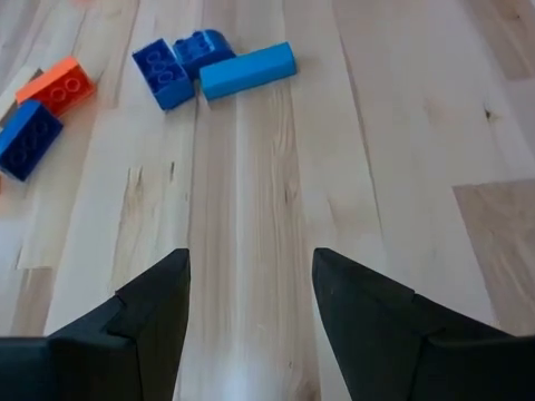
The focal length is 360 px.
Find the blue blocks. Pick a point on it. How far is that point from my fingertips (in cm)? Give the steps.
Where the fingertips would meet: at (250, 267), depth: about 11.0 cm
Blue blocks: at (178, 70), depth: about 30.5 cm
Forward = object depth - fingertip depth = 30.5 - 11.0 = 19.5 cm
Right of the fingertips: about -4.3 cm
Down from the fingertips: about -13.2 cm
Distance = sqrt(forward^2 + right^2 + down^2) = sqrt(19.5^2 + (-4.3)^2 + (-13.2)^2) = 23.9 cm
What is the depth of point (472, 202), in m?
0.205
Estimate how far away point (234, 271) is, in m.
0.223
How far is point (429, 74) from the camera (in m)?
0.255
